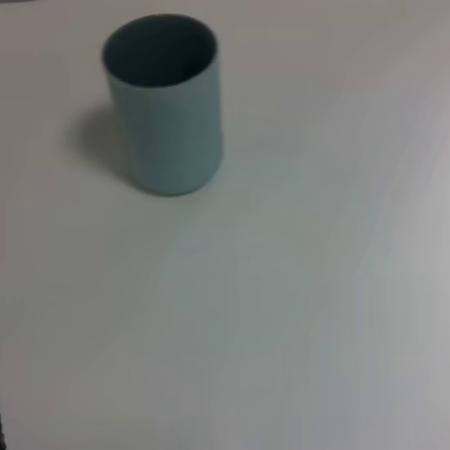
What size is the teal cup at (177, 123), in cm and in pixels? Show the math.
Physical size ≈ 11.3 cm
Endpoints: (150, 16), (194, 190)
Size in pixels = √((194 - 150)² + (190 - 16)²) = 179 px
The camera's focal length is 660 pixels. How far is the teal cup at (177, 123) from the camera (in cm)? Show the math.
Distance = focal length × physical size / size in pixels = 660 × 11.3 / 179 = 41.7 cm
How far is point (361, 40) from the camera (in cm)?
56.1
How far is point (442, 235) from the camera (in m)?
0.429
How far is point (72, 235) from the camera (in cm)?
43.6
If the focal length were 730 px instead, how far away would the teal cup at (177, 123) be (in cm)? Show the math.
Distance = focal length × physical size / size in pixels = 730 × 11.3 / 179 = 46.1 cm
